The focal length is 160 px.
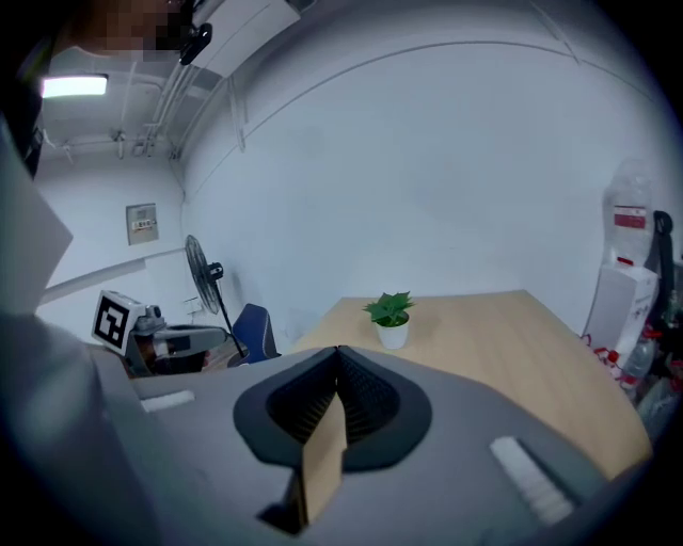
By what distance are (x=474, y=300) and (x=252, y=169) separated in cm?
166.5

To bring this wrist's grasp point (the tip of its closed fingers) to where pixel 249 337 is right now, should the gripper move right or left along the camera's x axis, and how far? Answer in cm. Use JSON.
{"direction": "left", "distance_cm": 53.8}

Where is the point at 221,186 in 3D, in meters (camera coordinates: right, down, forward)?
(-1.169, -0.828, 1.296)

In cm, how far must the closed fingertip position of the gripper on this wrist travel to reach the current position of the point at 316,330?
61.6

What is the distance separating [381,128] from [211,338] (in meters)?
0.999

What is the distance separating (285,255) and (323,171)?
2.025ft

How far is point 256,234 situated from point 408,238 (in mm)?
1109

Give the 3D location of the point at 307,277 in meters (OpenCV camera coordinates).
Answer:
(-0.209, 0.060, 1.082)

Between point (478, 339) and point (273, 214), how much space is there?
4.219 feet

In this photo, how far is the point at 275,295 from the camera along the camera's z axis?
128.6cm

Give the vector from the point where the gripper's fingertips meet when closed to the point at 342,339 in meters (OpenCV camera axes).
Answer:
(0.020, 0.214, 0.471)

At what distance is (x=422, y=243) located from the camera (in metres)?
0.716

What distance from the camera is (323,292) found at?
1055mm

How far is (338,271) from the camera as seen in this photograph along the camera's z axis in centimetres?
96.3

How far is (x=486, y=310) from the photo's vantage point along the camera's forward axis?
49.6cm

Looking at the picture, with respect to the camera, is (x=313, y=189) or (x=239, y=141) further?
(x=239, y=141)

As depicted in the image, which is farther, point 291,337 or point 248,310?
point 291,337

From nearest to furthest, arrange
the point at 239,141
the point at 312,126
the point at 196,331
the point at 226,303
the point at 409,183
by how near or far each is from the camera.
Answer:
the point at 196,331, the point at 409,183, the point at 312,126, the point at 239,141, the point at 226,303

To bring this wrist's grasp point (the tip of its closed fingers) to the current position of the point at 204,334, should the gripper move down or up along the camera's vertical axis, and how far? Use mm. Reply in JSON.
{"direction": "down", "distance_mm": 33}

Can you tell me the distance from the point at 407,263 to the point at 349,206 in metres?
0.426

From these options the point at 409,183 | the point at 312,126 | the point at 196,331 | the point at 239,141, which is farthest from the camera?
the point at 239,141

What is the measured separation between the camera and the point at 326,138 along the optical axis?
0.774 metres

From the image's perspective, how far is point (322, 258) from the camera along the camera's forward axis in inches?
38.97

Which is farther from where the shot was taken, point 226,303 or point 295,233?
point 226,303

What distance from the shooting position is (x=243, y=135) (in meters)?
1.031

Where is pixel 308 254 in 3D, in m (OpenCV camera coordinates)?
(-0.192, -0.094, 1.027)

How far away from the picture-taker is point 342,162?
77.9 cm
